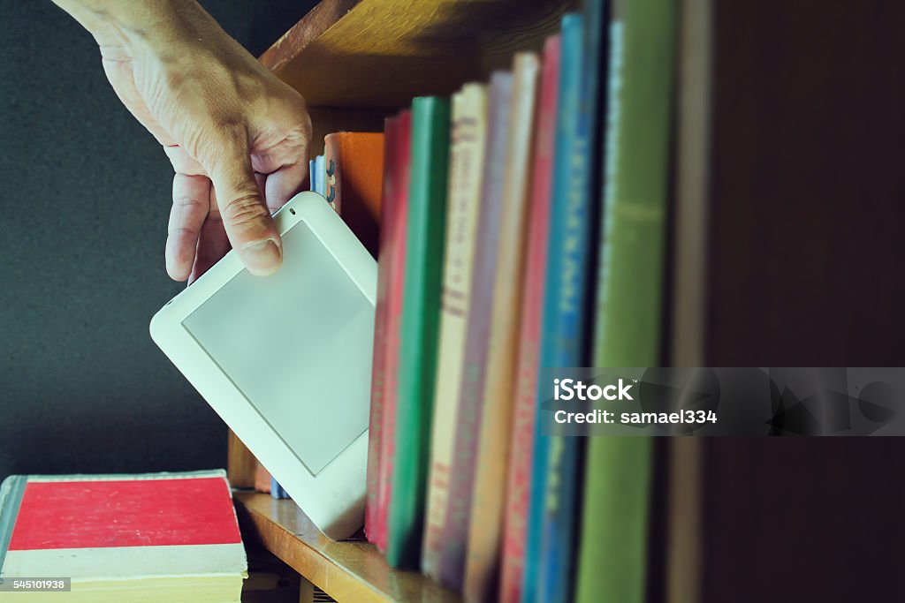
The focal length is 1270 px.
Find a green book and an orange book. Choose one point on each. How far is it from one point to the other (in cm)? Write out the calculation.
Green book: at (419, 325), depth ≈ 60.4 cm
Orange book: at (356, 182), depth ≈ 76.9 cm
Gap across the image ≈ 9.3 cm
Depth gap = 76.9 - 60.4 = 16.5 cm
Total distance = √(gap across the image² + depth gap²) = √(9.3² + 16.5²) = 18.9 cm
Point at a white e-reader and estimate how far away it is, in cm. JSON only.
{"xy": [289, 357], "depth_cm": 70.7}
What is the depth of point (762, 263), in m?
0.46
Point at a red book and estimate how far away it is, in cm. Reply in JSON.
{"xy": [393, 319], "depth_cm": 63.1}
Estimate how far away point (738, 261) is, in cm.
45.5
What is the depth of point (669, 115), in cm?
47.0
